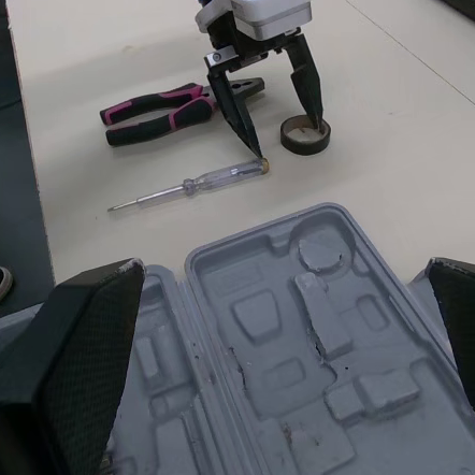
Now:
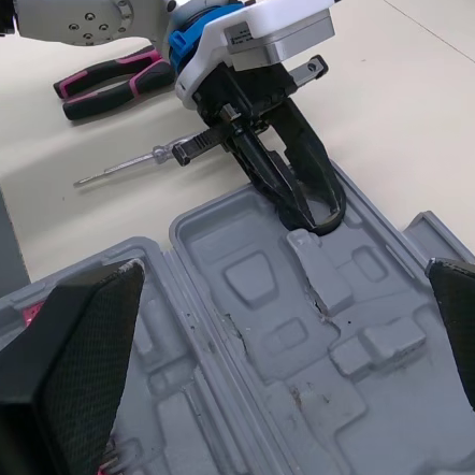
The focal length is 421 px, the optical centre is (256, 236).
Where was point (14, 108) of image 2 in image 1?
[58, 130]
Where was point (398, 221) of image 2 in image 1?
[402, 275]
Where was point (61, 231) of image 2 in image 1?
[87, 251]
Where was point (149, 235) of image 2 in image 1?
[166, 265]
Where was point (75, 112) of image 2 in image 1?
[117, 139]
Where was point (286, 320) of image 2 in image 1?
[286, 359]
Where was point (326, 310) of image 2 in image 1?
[325, 353]
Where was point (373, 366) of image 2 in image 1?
[365, 414]
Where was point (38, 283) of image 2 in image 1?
hidden
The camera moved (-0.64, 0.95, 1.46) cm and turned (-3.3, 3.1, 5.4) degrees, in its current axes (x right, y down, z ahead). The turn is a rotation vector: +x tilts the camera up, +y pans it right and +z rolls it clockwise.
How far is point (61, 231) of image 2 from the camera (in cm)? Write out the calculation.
Match in image 1: (87, 251)
Lens distortion: small
Without the rotation = (87, 251) rotated by (3.3, -3.1, -5.4) degrees = (61, 244)
Disparity in y = 244 − 231 = 13 px
Pixels from centre = 244 − 236 = 8 px
Depth = (focal length × move down − pixels from centre × move ahead) / disparity = (421 × 0.95 − 8 × 1.46) / 13 = (399.95 − 11.68) / 13 = 388.27 / 13 = 29.9 cm
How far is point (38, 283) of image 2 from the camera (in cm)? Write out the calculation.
Match in image 1: hidden, so can't triangulate
Estimated depth ≈ 24.0 cm
